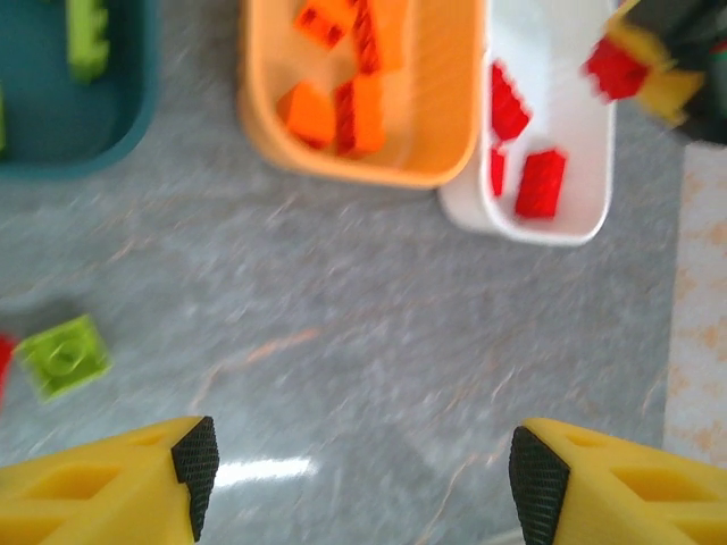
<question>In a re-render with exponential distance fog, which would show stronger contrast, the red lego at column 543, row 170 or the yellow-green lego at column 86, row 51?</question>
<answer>the yellow-green lego</answer>
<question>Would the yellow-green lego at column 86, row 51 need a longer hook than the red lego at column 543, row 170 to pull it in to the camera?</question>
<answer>no</answer>
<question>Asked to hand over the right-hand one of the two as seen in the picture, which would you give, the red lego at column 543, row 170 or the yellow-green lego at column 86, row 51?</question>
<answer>the red lego</answer>
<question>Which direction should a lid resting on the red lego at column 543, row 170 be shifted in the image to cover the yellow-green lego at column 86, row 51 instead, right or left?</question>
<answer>left</answer>
